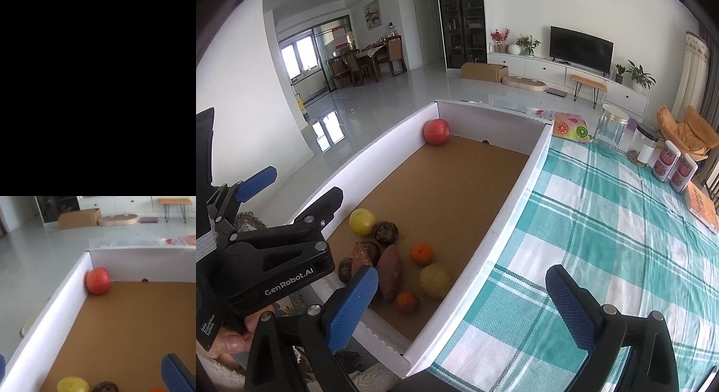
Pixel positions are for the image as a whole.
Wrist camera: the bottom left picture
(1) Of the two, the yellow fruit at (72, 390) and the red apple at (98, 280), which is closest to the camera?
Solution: The yellow fruit
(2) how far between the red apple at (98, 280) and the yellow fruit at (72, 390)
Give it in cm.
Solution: 27.7 cm
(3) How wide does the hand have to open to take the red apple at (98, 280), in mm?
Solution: 65 mm
